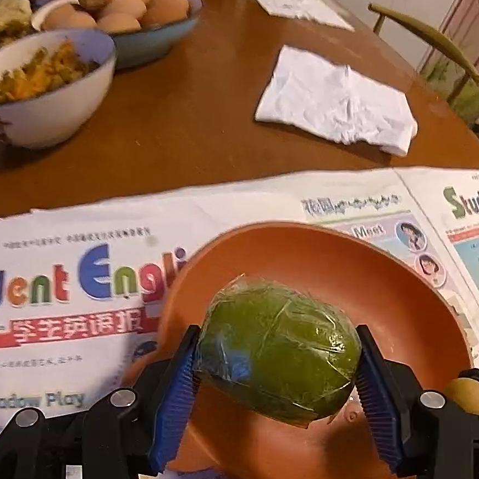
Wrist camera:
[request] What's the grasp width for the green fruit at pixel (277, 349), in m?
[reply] roughly 0.050m
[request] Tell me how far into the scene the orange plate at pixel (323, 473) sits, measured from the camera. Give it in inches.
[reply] roughly 5.0in
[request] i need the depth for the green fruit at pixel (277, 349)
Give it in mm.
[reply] roughly 94mm
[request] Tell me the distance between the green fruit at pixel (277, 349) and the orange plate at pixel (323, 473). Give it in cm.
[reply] roughly 8.1cm
